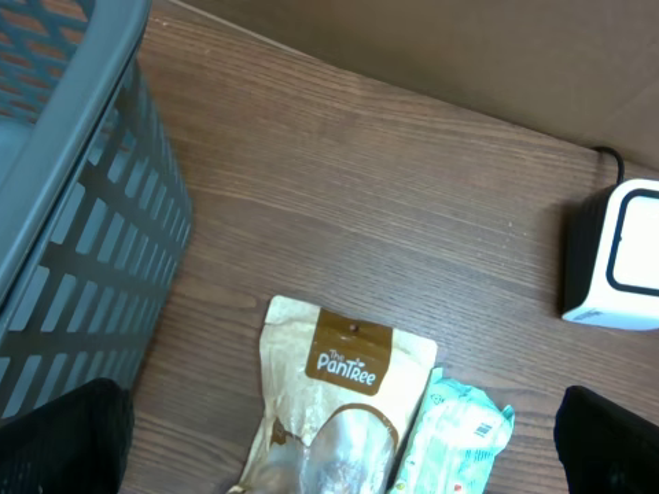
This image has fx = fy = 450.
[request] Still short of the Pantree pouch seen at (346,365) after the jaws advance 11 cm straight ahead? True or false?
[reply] true
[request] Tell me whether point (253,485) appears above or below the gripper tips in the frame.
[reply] below
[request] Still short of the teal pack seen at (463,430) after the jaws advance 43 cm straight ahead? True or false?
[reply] false
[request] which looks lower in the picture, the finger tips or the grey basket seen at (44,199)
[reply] the finger tips
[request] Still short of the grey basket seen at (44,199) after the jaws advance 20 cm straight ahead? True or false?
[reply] false
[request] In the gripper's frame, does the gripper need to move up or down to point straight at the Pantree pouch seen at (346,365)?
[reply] down
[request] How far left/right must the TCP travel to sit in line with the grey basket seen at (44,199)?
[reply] 9.8 cm left
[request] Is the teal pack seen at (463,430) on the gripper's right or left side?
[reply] right
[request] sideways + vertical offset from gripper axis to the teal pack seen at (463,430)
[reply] 10.3 cm right, then 22.9 cm down
